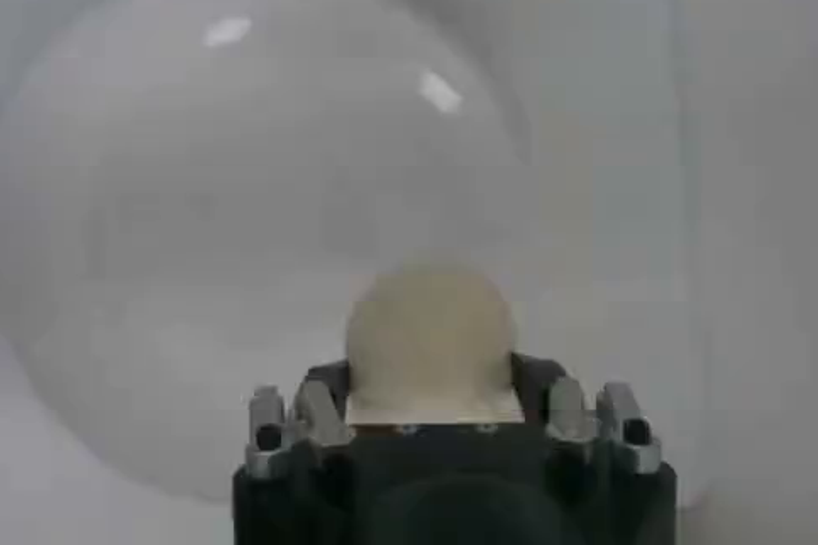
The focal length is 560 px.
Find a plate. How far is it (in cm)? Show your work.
Location: (168, 227)
Endpoints: (22, 353), (449, 42)
Size in the image = √((449 − 22)² + (353 − 42)²) = 528 px
Real size ≈ 31.0 cm
Distance = focal length × real size ÷ size in the image = 560 × 31.0 ÷ 528 = 32.9 cm
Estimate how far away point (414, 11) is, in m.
0.370
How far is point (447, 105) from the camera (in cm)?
36.9
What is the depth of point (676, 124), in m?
0.447
